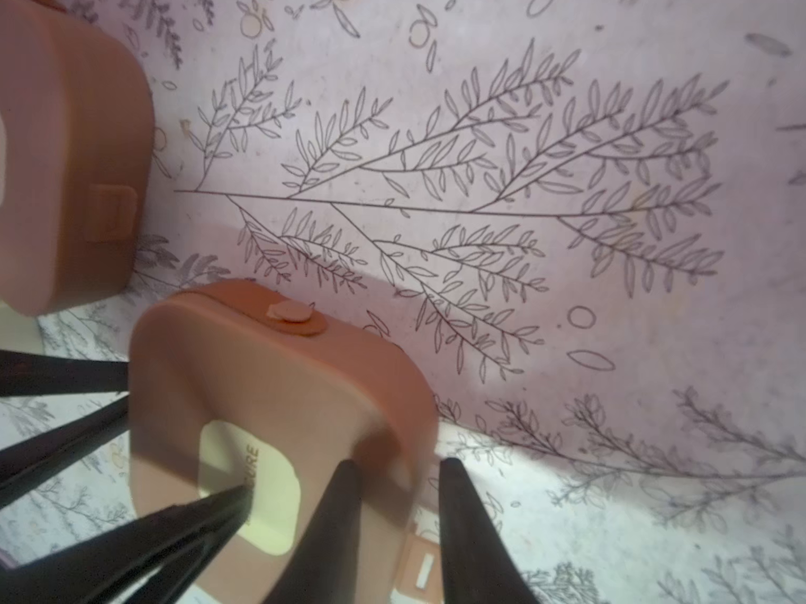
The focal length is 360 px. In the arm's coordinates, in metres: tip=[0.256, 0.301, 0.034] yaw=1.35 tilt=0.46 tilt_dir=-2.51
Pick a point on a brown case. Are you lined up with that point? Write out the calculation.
Brown case: pixel (310, 384)
Where the gripper would land: (400, 485)
Offset right in the image ≈ -0.025 m
Offset up in the image ≈ 0.024 m
Image right, in the arm's axes = (cos(yaw), sin(yaw)) = (cos(1.35), sin(1.35)) = (0.219, 0.976)
Image up, in the arm's axes = (-sin(yaw), cos(yaw)) = (-0.976, 0.219)
Move = offset right × image right + offset up × image up = -0.025 × (0.219, 0.976) + 0.024 × (-0.976, 0.219) = (-0.029, -0.019) m
Goal = tip + move = (0.256, 0.301) + (-0.029, -0.019) = (0.227, 0.282) m
Length of the move = √((-0.029)² + (-0.019)²) = 0.035 m
Lined up (within 0.02 m)? 0.035 ≥ 0.02, so no
